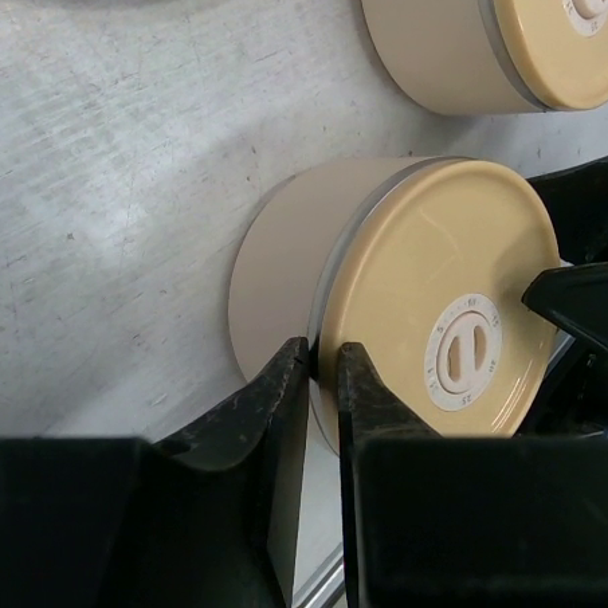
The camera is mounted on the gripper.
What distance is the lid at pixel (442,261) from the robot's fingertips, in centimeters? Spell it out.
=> Five centimetres.
